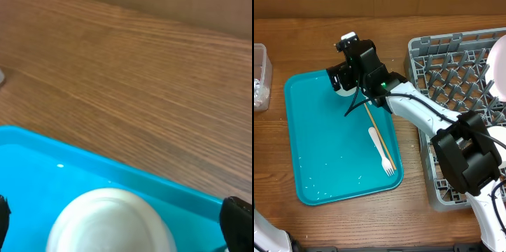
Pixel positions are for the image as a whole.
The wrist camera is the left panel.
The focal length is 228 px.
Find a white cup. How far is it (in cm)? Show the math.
Position in the image: (105, 218)
Edges: (56, 219), (162, 219)
Apparent size = 162 - 56 = 106 px
True size: about 4.9 cm
Depth = focal length * true size / apparent size = 228 * 4.9 / 106 = 10.5 cm
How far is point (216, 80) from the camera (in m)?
0.238
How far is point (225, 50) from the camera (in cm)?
25.7
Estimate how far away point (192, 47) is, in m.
0.268
